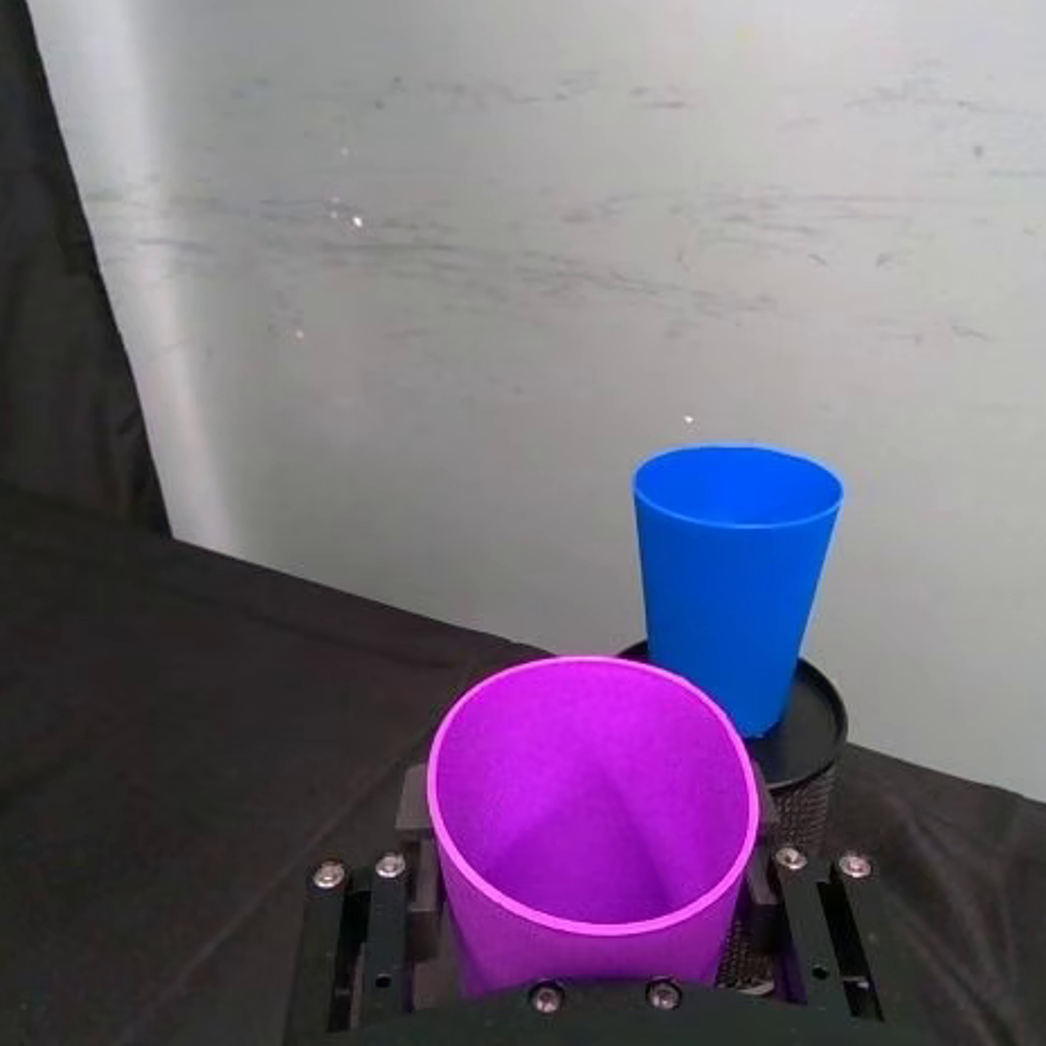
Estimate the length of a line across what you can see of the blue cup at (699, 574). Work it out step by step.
Real span ≈ 5.4 cm
Opposite edges: (639, 557), (812, 607)
Apparent span = sqrt((812 - 639)^2 + (607 - 557)^2) = 180 px
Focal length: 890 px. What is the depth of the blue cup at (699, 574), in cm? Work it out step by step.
Distance from the camera = focal length * real span / apparent span = 890 * 5.4 / 180 = 26.7 cm
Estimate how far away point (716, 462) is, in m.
0.297
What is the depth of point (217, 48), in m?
0.804
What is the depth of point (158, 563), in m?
0.598
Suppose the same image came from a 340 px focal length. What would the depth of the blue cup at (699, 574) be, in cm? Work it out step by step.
Distance from the camera = focal length * real span / apparent span = 340 * 5.4 / 180 = 10.2 cm
